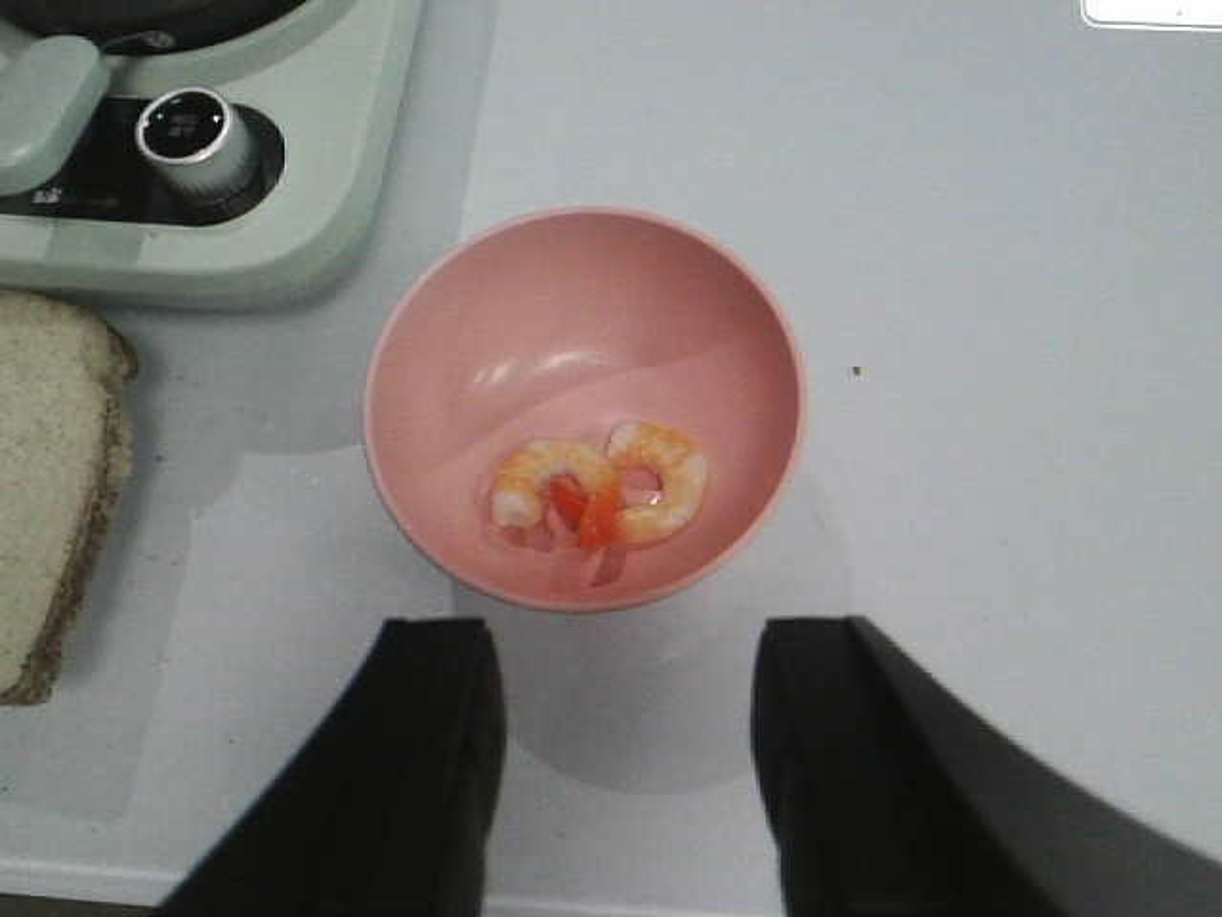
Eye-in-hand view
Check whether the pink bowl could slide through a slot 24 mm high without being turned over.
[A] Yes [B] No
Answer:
B
